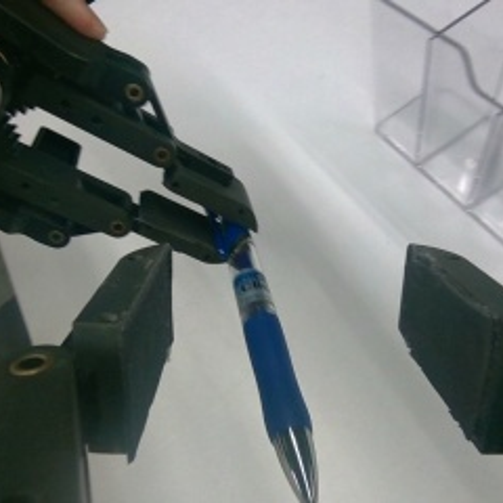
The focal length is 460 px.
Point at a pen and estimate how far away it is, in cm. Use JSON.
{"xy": [286, 413], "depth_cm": 11.4}
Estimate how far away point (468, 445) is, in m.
0.210
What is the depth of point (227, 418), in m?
0.243
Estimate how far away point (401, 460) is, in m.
0.214
